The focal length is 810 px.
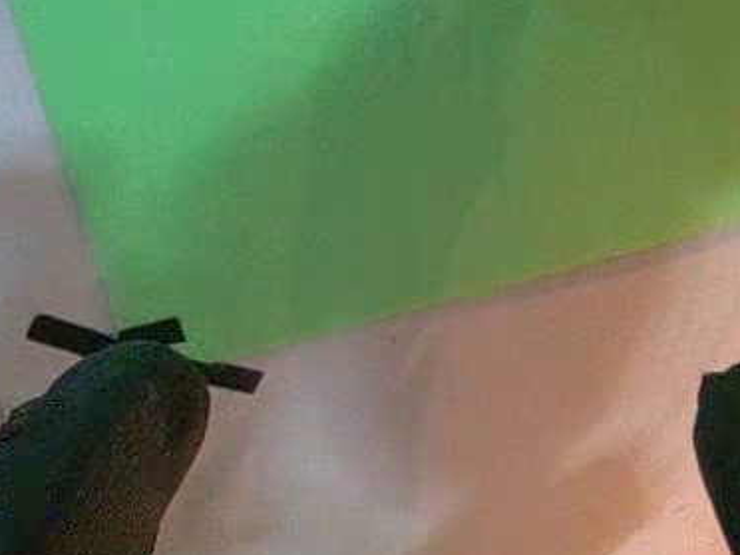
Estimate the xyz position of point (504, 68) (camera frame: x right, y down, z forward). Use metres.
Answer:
(0.066, -0.102, 0.407)

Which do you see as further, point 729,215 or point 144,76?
point 729,215

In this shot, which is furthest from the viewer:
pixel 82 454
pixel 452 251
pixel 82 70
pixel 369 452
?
pixel 369 452

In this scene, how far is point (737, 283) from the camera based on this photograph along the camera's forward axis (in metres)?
0.578

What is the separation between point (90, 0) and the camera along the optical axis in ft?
1.066

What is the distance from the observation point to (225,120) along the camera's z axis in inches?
14.66

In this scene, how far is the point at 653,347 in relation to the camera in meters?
0.587

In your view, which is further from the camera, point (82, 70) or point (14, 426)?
point (82, 70)

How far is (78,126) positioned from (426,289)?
8.30 inches

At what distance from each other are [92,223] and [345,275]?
0.135m

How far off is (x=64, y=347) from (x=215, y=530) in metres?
0.191

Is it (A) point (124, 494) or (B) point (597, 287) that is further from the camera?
(B) point (597, 287)

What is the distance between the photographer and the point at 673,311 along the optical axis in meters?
0.570

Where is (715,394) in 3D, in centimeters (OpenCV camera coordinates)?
(4.3, 1.5, 10.0)

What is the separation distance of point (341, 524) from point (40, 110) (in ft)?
1.207

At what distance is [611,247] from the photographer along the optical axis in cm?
50.7

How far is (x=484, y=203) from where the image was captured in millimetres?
451

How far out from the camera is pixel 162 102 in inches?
14.07

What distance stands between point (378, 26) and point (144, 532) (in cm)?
32.3

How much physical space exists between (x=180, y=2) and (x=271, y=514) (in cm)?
34.4

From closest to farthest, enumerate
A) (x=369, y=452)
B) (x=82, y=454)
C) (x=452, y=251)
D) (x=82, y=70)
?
(x=82, y=454) → (x=82, y=70) → (x=452, y=251) → (x=369, y=452)

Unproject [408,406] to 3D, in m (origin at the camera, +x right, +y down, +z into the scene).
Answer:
(0.025, 0.085, 0.529)

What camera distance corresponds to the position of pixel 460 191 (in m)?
0.440
